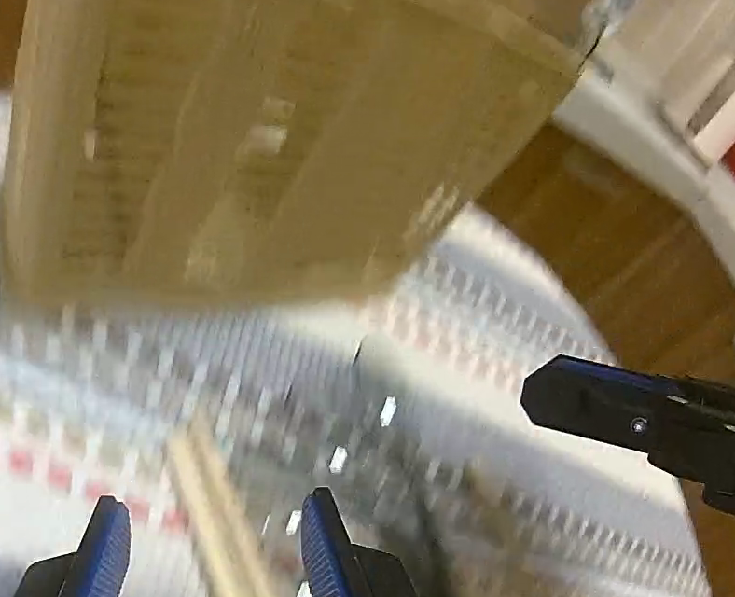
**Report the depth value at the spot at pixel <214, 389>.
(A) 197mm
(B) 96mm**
(A) 197mm

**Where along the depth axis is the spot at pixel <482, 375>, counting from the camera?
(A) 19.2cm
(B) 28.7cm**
(B) 28.7cm

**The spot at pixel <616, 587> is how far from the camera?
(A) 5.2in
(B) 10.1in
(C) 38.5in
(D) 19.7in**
(B) 10.1in

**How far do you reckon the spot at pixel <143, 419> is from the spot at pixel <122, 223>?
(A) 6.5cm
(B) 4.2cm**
(A) 6.5cm

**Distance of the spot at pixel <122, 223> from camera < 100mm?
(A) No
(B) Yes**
(A) No

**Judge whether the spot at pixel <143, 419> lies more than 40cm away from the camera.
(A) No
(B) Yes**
(A) No

